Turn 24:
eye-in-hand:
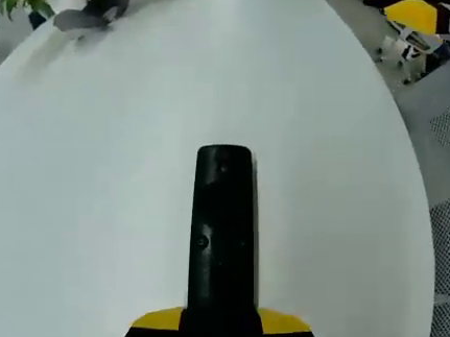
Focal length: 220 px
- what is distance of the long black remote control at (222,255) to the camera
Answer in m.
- about 0.112 m
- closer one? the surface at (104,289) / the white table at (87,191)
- the surface at (104,289)
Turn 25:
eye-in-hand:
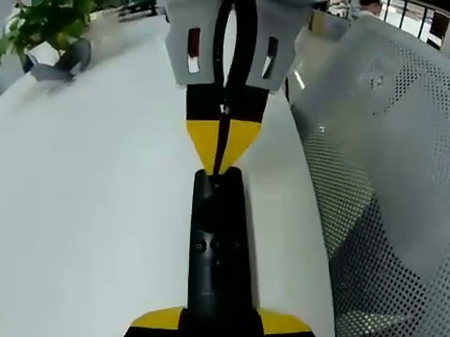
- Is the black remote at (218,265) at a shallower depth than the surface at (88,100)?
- yep
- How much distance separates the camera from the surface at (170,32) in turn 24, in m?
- about 0.281 m
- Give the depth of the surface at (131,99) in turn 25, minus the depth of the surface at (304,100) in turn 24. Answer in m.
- 0.096 m
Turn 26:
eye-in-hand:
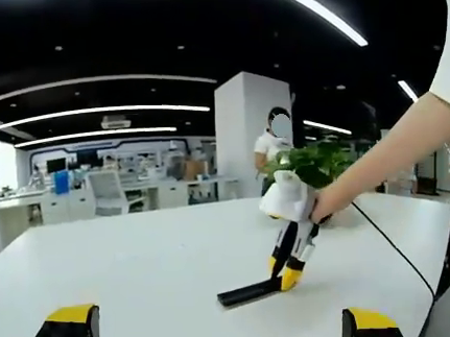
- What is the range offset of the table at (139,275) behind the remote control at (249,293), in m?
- about 0.086 m
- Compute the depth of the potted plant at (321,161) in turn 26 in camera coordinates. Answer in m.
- about 0.754 m
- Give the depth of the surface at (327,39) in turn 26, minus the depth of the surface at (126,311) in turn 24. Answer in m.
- 2.207 m
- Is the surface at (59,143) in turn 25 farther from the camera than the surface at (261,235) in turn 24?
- yep
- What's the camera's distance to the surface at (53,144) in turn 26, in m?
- about 3.915 m
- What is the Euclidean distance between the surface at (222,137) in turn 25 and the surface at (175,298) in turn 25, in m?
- about 0.113 m
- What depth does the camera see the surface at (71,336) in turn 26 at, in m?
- about 0.052 m
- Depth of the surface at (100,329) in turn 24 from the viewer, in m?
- about 0.110 m
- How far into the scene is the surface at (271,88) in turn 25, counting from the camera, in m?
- about 0.130 m
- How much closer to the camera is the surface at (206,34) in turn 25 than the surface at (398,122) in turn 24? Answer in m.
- 0.089 m
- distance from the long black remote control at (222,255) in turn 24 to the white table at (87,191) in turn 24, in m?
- about 0.131 m
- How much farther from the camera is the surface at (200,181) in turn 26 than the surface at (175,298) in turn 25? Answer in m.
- 2.966 m
